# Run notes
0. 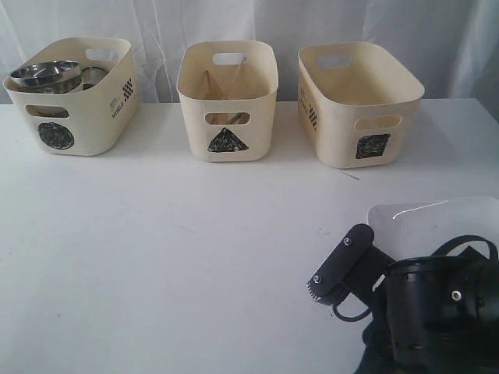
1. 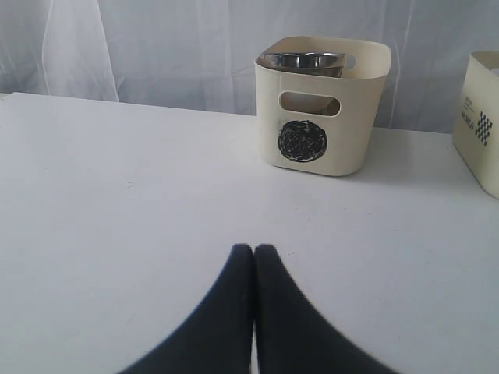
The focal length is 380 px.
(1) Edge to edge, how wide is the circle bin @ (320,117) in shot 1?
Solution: 18.0 centimetres.
